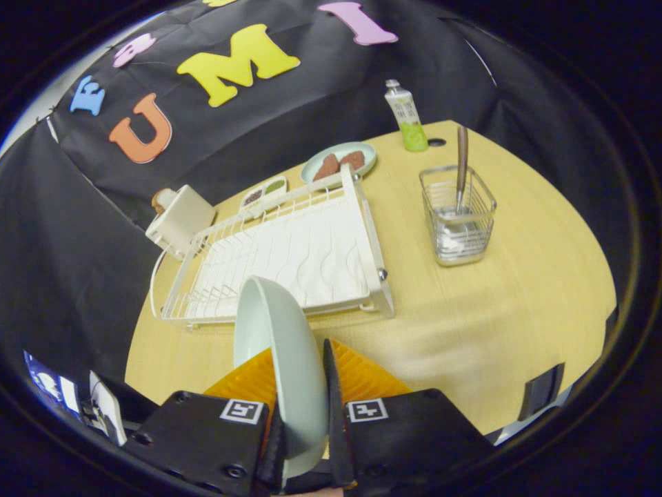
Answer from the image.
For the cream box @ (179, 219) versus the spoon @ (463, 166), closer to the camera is the spoon.
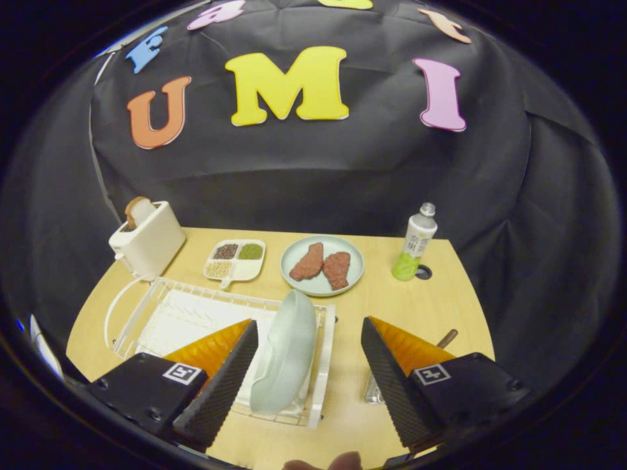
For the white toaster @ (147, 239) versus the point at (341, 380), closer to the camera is the point at (341, 380).
